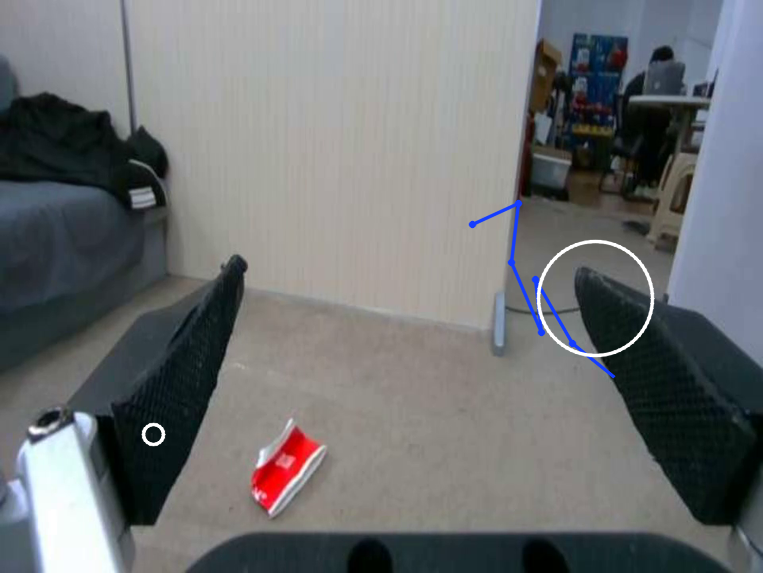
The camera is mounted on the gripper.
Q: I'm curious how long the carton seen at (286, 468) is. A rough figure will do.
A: 15 centimetres.
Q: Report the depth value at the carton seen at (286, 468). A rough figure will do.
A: I'd say 72 centimetres.
